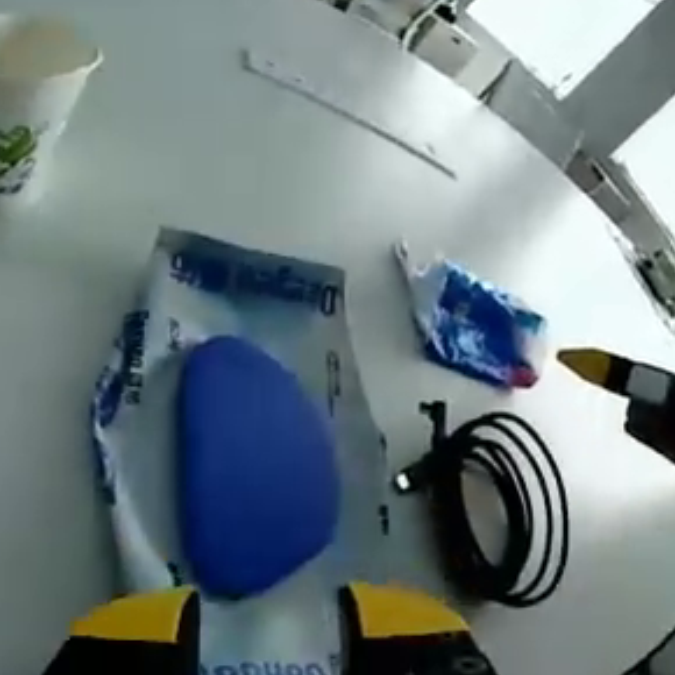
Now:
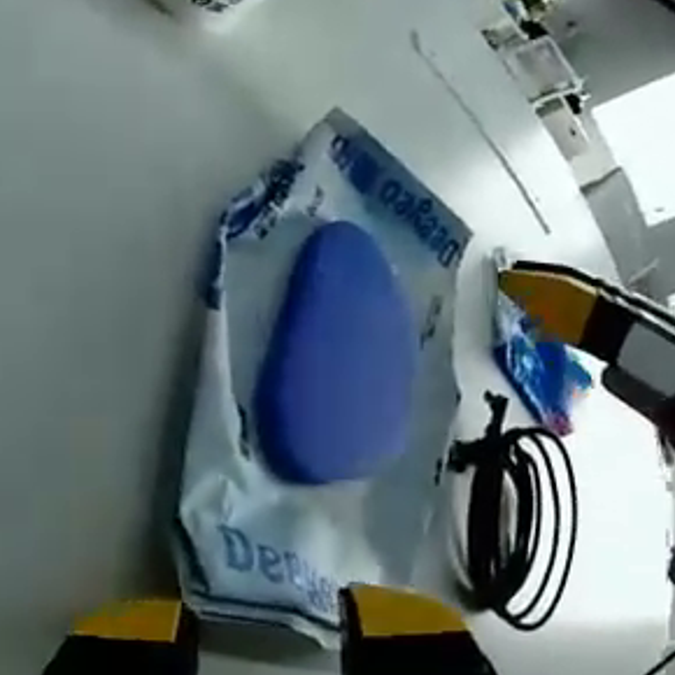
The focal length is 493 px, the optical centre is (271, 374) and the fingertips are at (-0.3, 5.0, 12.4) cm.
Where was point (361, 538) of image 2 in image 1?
[323, 611]
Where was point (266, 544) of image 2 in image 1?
[223, 664]
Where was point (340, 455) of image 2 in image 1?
[280, 557]
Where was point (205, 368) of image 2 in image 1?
[125, 558]
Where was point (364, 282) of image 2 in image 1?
[249, 386]
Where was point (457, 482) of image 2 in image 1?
[415, 505]
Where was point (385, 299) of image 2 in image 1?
[276, 388]
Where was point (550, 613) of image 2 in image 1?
[559, 573]
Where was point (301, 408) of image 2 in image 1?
[228, 539]
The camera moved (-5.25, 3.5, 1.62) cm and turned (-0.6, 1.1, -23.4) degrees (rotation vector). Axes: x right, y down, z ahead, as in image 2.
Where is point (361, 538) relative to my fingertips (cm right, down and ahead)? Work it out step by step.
In image 1: (323, 611)
Lens distortion: significant, but it mostly cancels in the depth
With the camera's turn undone = (323, 611) rotated by (0.6, -1.1, 23.4) degrees = (217, 604)
Disparity in x = 217 - 361 = -144 px
Pixels from centre = 217 - 271 = -54 px
Depth = (focal length * move right - pixels from centre * move ahead) / disparity = (493 * (-5.25) - (-54) * 1.62) / (-144) = (-2588.25 - (-87.48)) / (-144) = -2500.77 / (-144) = 17.4 cm
Right of the camera ≈ 3.4 cm
Down from the camera ≈ 6.1 cm
From the fingertips = (right, down, depth) - fingertips = (3.4, 6.1, 17.4) - (-0.3, 5.0, 12.4) = (3.7, 1.1, 5.0) cm
Would closing now pinch that exact spot? no
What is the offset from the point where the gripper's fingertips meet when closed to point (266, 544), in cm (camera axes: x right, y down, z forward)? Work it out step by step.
In image 1: (223, 664)
Lens distortion: too large to triangulate
Depth ≈ 12.3 cm
Right of the camera ≈ -0.1 cm
Down from the camera ≈ 4.4 cm
From the fingertips = (right, down, depth) - fingertips = (-0.1, 4.4, 12.3) - (-0.3, 5.0, 12.4) = (0.2, -0.6, -0.1) cm
Would closing now pinch that exact spot? yes
